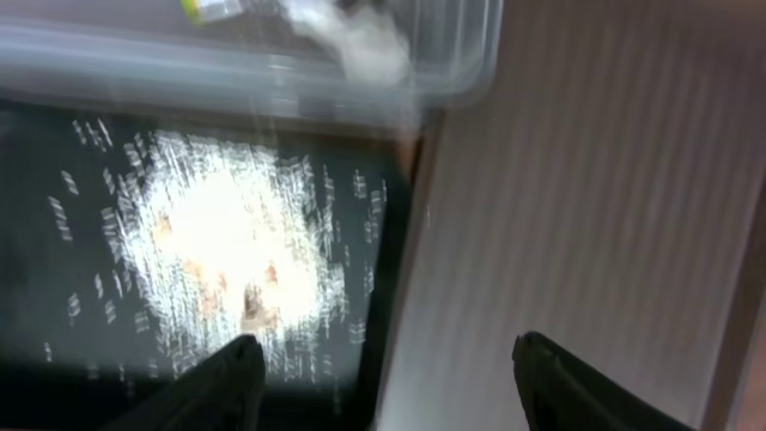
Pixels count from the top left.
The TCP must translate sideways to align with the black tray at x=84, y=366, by 197 mm to the left.
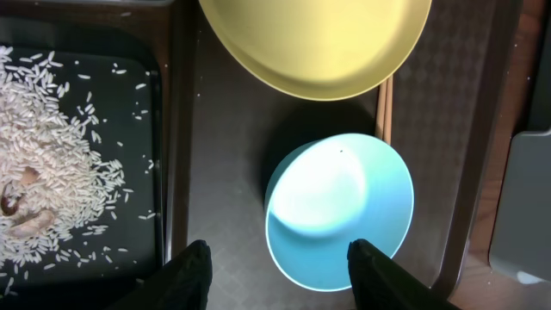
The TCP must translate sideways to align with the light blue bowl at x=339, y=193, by 56 mm to the right.
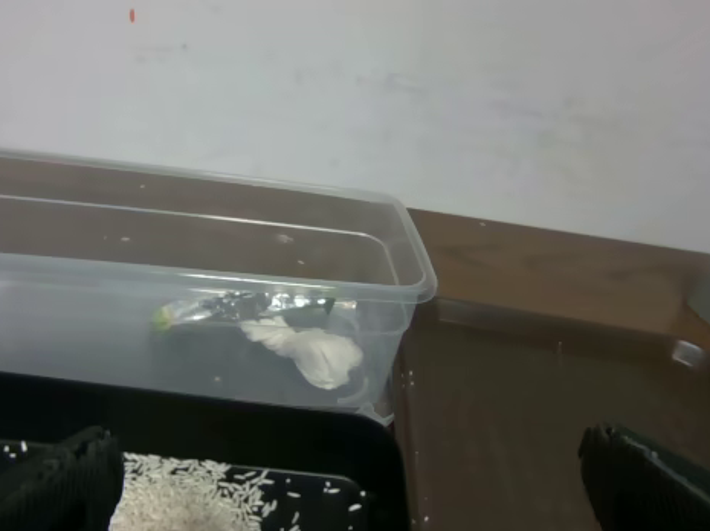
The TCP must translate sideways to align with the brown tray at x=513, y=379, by 125 mm to the right.
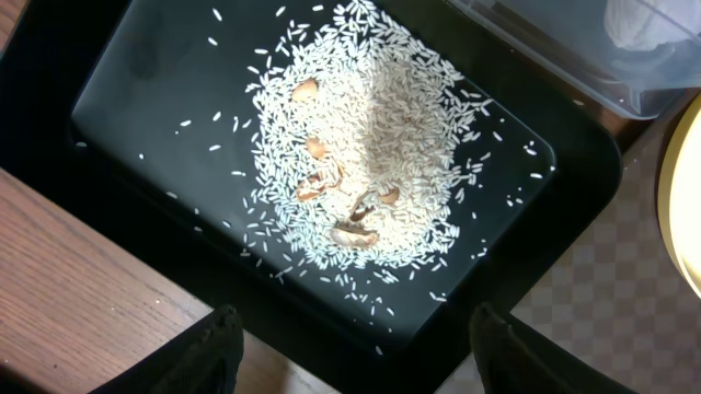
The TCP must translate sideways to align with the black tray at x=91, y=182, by 149 mm to the left.
